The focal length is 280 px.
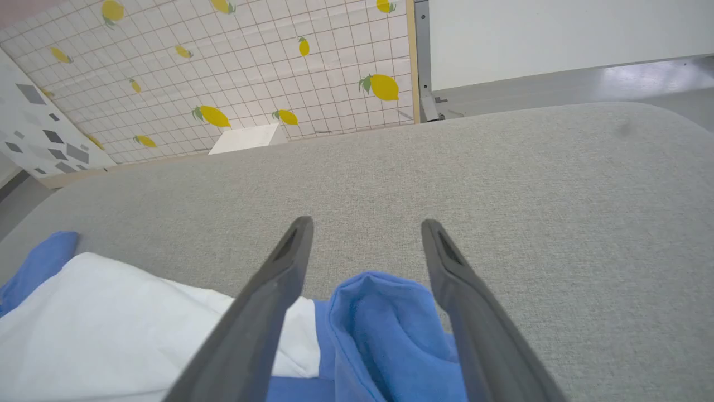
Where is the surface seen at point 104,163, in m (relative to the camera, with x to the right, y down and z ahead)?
(-1.091, -0.158, 1.157)

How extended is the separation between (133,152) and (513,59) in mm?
1482

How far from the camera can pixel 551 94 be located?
0.996 metres

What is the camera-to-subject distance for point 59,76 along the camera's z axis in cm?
86.7

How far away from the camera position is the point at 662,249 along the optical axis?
203 millimetres

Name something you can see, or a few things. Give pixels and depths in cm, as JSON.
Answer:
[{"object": "floor", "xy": [641, 76], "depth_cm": 91.7}]

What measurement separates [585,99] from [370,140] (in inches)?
41.95

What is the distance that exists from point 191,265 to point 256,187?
4.57 inches

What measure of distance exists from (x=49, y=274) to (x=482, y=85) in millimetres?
1186

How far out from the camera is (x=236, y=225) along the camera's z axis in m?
0.305

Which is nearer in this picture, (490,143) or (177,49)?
(490,143)

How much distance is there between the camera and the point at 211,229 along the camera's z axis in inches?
12.12

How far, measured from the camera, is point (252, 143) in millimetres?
894

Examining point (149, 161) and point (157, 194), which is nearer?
point (157, 194)

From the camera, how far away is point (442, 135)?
0.359 metres

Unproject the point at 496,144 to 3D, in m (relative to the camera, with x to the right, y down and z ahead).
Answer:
(0.164, -0.065, 0.323)

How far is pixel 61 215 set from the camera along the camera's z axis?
424mm

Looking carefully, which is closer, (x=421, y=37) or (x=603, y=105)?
(x=603, y=105)
